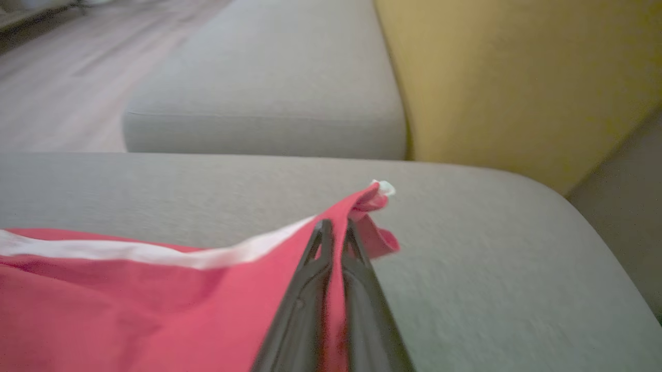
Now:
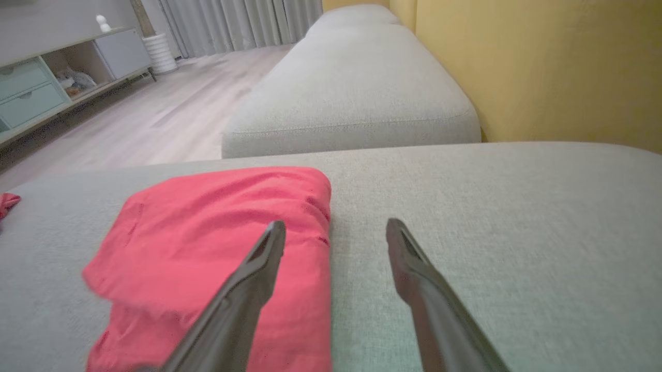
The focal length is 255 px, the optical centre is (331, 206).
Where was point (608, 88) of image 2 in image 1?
[521, 114]
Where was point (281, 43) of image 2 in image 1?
out of view
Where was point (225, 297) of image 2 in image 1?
on the gripper
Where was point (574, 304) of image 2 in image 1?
out of view
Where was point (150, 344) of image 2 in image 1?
out of view
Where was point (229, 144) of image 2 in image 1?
[129, 127]
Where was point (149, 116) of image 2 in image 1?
[71, 61]
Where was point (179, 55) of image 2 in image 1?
out of view
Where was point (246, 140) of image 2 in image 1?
[146, 123]
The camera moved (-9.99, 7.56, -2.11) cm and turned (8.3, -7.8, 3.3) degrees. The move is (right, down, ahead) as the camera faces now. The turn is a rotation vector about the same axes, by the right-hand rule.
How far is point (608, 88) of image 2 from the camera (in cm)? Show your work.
In image 1: (521, 114)
Lens distortion: too large to triangulate
Depth by eye ≈ 34.8 cm
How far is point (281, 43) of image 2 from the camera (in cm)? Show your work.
In image 1: out of view, so can't triangulate
Depth by eye ≈ 317.8 cm
